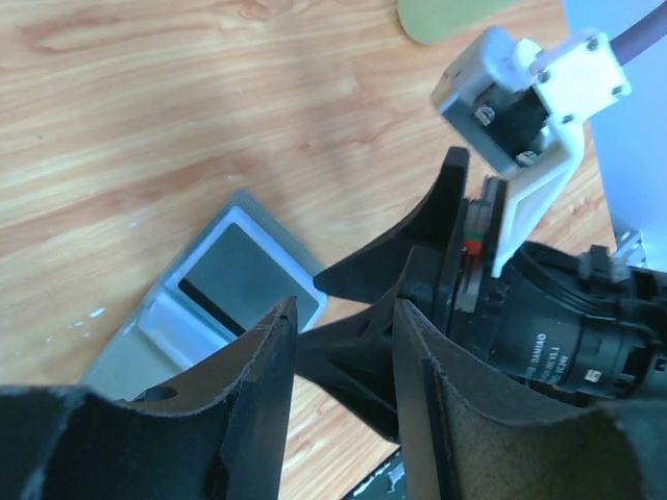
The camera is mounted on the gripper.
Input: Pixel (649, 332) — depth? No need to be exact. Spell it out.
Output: sixteen centimetres
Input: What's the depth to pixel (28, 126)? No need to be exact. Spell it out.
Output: twenty-four centimetres
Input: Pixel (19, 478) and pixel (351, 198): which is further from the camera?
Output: pixel (351, 198)
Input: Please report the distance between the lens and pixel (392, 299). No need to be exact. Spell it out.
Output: sixteen centimetres
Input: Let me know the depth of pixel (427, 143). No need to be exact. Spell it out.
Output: forty centimetres
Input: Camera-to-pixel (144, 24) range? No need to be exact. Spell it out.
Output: twenty-eight centimetres
